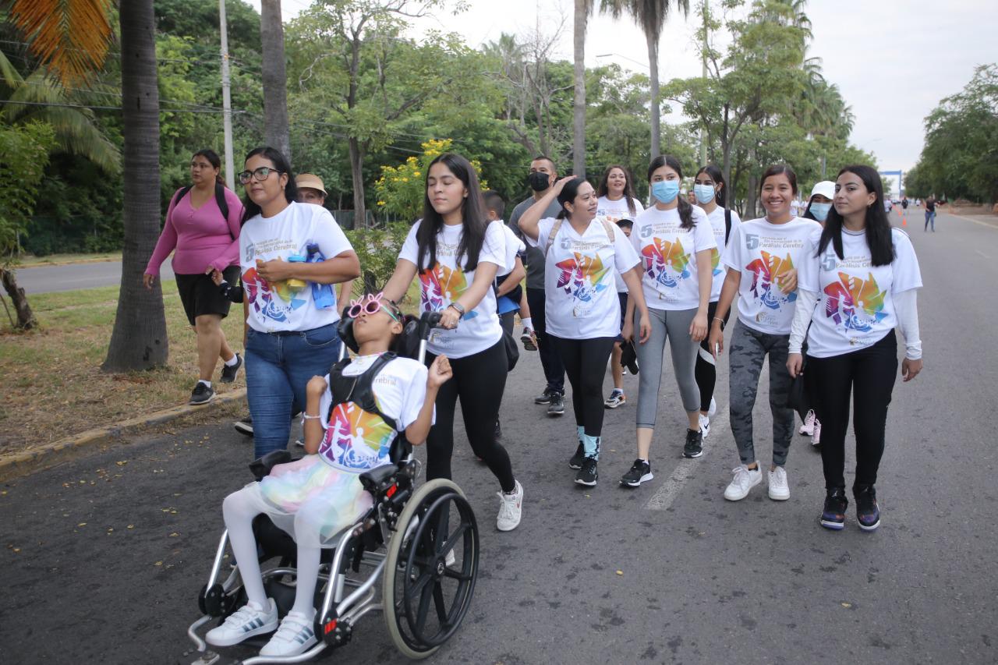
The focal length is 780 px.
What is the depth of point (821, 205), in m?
5.141
